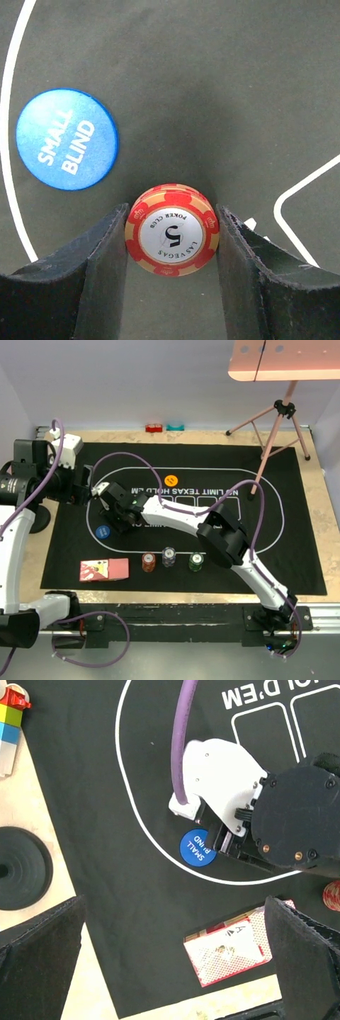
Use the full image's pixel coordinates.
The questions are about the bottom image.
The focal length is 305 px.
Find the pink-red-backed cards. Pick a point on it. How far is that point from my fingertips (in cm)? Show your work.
Where the fingertips would meet: pixel (174, 902), depth: about 14.8 cm
Pink-red-backed cards: pixel (232, 946), depth: about 39.3 cm
Ahead = object depth - fingertip depth = 39.3 - 14.8 = 24.5 cm
Right of the fingertips: about 6.2 cm
Down from the fingertips: about 9.7 cm
Straight-line distance = sqrt(ahead^2 + right^2 + down^2) = sqrt(24.5^2 + 6.2^2 + 9.7^2) = 27.1 cm
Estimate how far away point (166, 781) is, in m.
0.396
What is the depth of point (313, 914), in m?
0.413
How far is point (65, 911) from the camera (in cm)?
12.0
